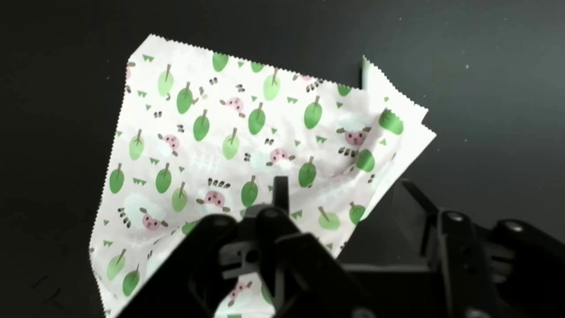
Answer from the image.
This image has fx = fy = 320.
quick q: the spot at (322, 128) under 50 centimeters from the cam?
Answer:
yes
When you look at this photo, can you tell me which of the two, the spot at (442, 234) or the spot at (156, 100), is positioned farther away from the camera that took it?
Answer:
the spot at (156, 100)
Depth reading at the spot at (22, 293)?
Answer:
28 centimeters
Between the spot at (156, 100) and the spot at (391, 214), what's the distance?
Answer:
20 centimeters
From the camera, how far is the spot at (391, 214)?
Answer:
24 centimeters
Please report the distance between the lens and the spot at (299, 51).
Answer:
24 centimeters
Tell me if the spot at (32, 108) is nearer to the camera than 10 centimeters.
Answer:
no
